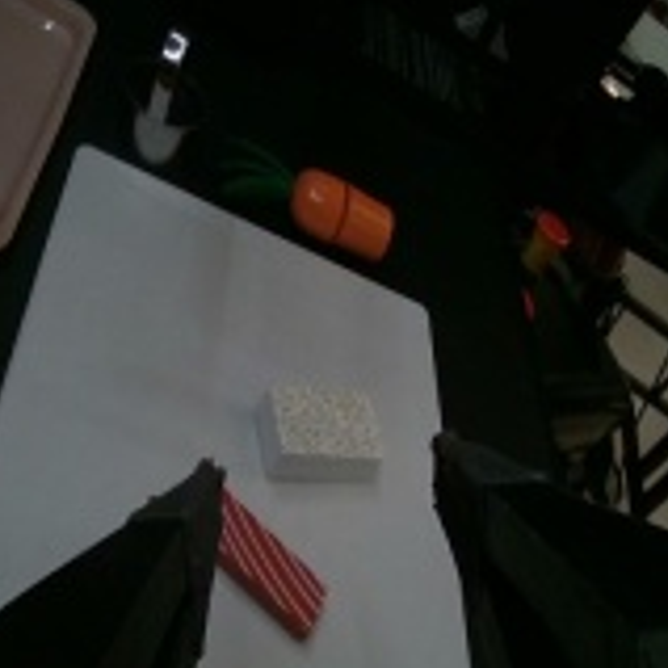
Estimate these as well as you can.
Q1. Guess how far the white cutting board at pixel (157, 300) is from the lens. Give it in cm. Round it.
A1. 42 cm.

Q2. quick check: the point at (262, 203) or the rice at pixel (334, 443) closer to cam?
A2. The rice at pixel (334, 443).

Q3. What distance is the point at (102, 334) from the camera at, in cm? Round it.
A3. 39 cm.

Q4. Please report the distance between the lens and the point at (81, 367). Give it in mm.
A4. 372 mm.

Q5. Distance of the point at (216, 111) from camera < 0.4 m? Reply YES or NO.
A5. NO.

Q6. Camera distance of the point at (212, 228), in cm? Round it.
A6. 48 cm.

